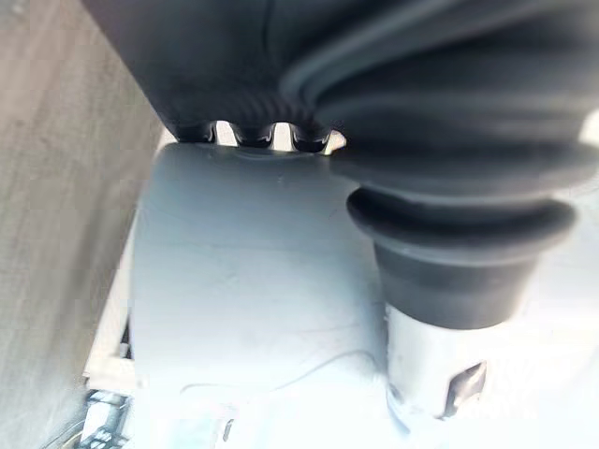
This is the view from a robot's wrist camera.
3D distance between the spot at pixel <165, 289> and the spot at pixel <505, 158> (inches) ... 3
the spot at pixel <165, 289> z distance from camera (inches) ... 3
Euclidean distance the spot at pixel <580, 240> to the spot at pixel <373, 190> (inches) ... 3
the spot at pixel <225, 172> depth estimate (inches) ... 3
